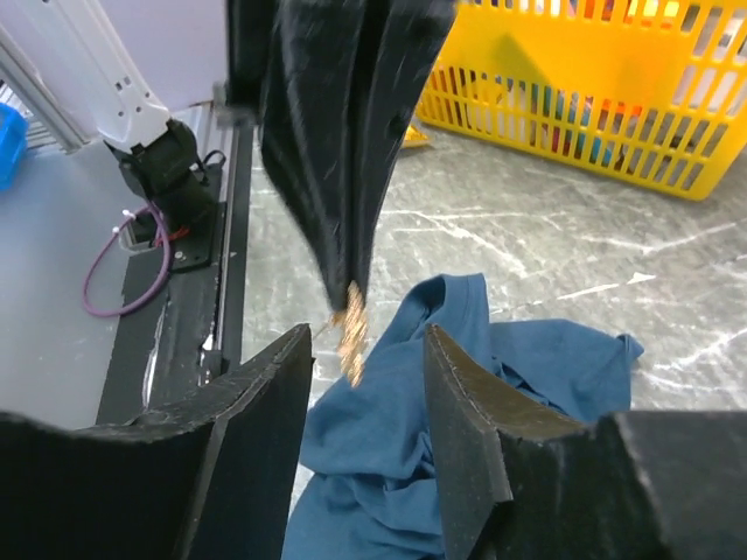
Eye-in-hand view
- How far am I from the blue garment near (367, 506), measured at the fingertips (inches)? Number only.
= 7.5
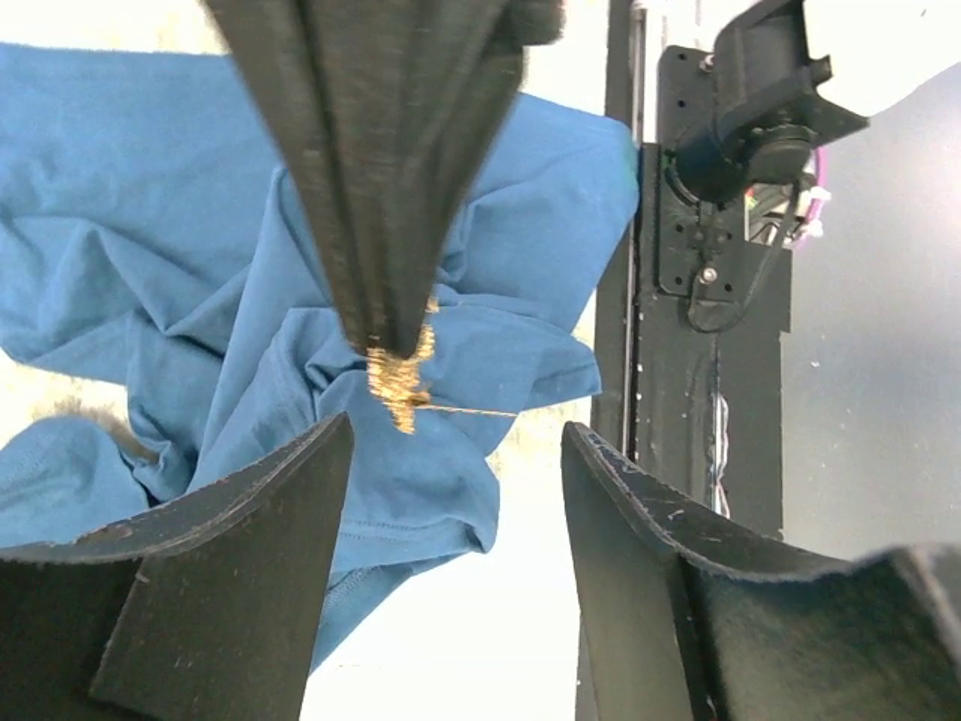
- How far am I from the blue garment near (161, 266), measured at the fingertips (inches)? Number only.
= 11.2
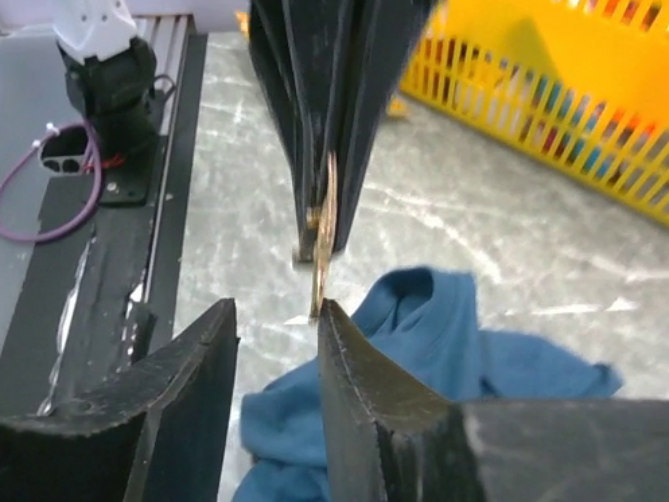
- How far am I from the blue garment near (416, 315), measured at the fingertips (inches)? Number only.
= 9.9
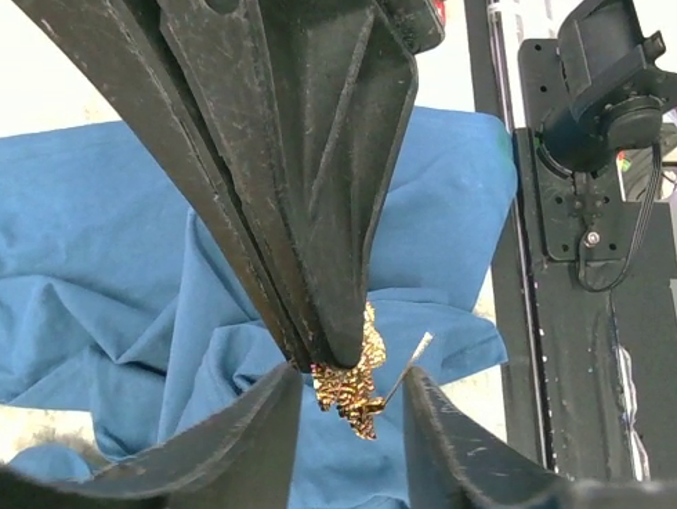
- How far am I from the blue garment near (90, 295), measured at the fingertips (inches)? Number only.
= 11.7
